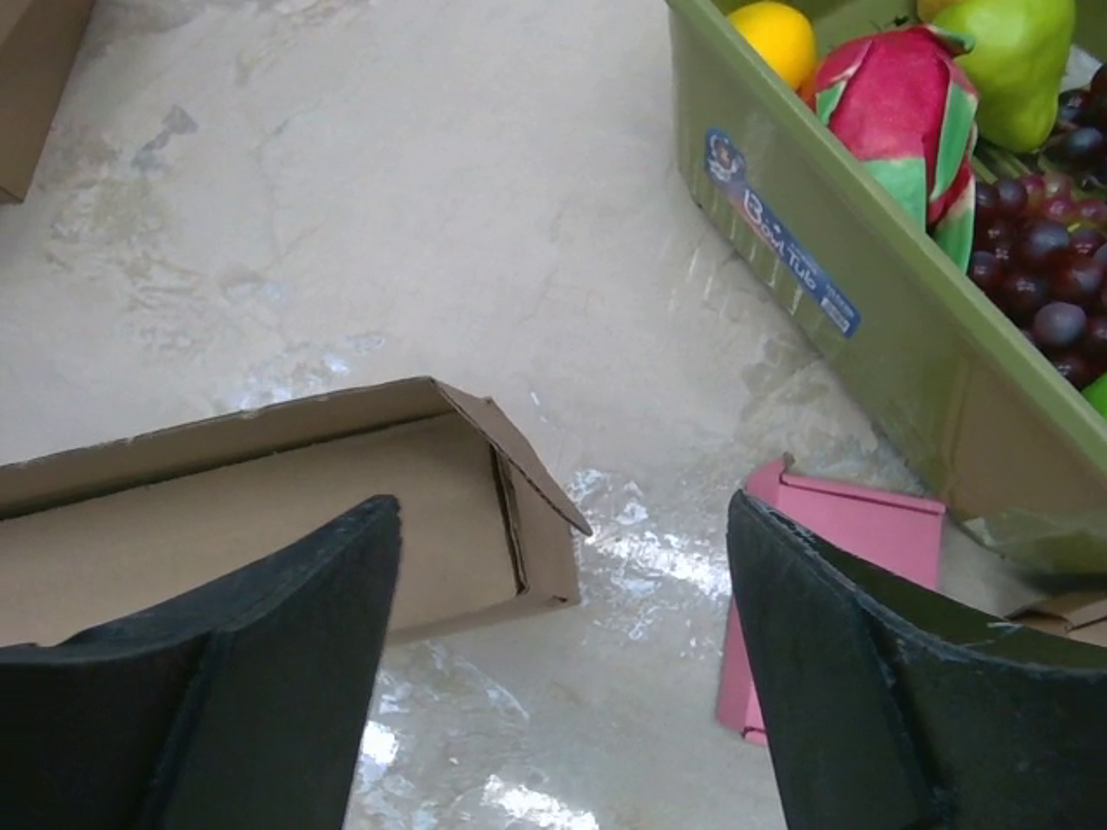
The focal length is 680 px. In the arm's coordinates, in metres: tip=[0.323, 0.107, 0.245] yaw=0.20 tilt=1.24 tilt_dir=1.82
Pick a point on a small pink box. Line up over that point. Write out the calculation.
Small pink box: pixel (886, 528)
Going straight down, the gripper lands at: (615, 607)
Offset right in the picture ≈ 0.134 m
Offset up in the picture ≈ 0.034 m
Picture right, in the arm's axes = (cos(yaw), sin(yaw)) = (cos(0.20), sin(0.20)) = (0.980, 0.199)
Picture up, in the arm's axes = (-sin(yaw), cos(yaw)) = (-0.199, 0.980)
Move = offset right × picture right + offset up × picture up = 0.134 × (0.980, 0.199) + 0.034 × (-0.199, 0.980) = (0.125, 0.060) m
Target = tip + move = (0.323, 0.107) + (0.125, 0.060) = (0.448, 0.167) m
Distance to move = √(0.125² + 0.060²) = 0.139 m
Lined up before the move (within 0.02 m)? 0.139 ≥ 0.02, so no
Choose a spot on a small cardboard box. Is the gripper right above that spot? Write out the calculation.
Small cardboard box: pixel (121, 526)
Going straight down, the gripper lands at: (615, 607)
Offset right in the picture ≈ -0.142 m
Offset up in the picture ≈ 0.006 m
Picture right, in the arm's axes = (cos(yaw), sin(yaw)) = (cos(0.20), sin(0.20)) = (0.980, 0.199)
Picture up, in the arm's axes = (-sin(yaw), cos(yaw)) = (-0.199, 0.980)
Move = offset right × picture right + offset up × picture up = -0.142 × (0.980, 0.199) + 0.006 × (-0.199, 0.980) = (-0.140, -0.022) m
Target = tip + move = (0.323, 0.107) + (-0.140, -0.022) = (0.183, 0.085) m
Distance to move = √((-0.140)² + (-0.022)²) = 0.142 m
Lined up (within 0.02 m)? 0.142 ≥ 0.02, so no
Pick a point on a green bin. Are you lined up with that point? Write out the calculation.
Green bin: pixel (997, 433)
Going straight down, the gripper lands at: (615, 607)
Offset right in the picture ≈ 0.149 m
Offset up in the picture ≈ 0.050 m
Picture right, in the arm's axes = (cos(yaw), sin(yaw)) = (cos(0.20), sin(0.20)) = (0.980, 0.199)
Picture up, in the arm's axes = (-sin(yaw), cos(yaw)) = (-0.199, 0.980)
Move = offset right × picture right + offset up × picture up = 0.149 × (0.980, 0.199) + 0.050 × (-0.199, 0.980) = (0.136, 0.079) m
Target = tip + move = (0.323, 0.107) + (0.136, 0.079) = (0.459, 0.186) m
Distance to move = √(0.136² + 0.079²) = 0.157 m
Lined up (within 0.02 m)? 0.157 ≥ 0.02, so no
